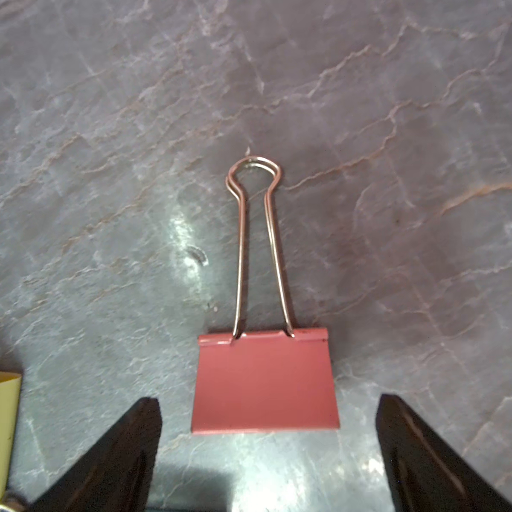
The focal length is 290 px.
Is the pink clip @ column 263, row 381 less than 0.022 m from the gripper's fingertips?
Yes.
